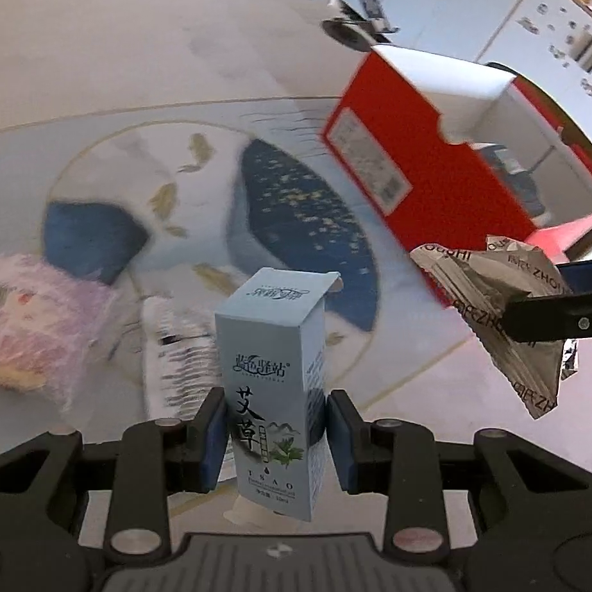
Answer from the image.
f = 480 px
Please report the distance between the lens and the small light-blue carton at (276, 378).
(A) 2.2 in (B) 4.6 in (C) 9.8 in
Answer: B
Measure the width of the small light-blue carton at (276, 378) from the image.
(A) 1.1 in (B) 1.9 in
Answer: A
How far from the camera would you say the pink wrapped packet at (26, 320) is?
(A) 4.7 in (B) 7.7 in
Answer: B
